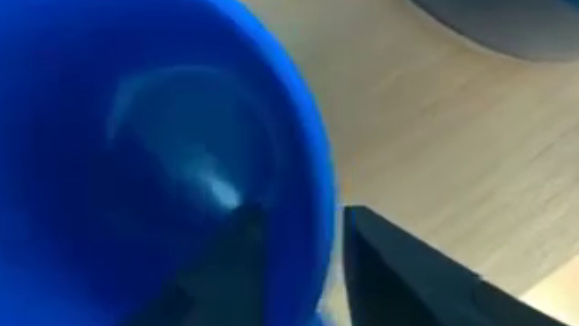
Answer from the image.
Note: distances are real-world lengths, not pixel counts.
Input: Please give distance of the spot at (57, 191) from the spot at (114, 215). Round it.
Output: around 2 cm
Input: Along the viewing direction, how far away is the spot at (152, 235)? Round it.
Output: around 17 cm
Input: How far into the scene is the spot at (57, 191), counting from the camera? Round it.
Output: around 16 cm
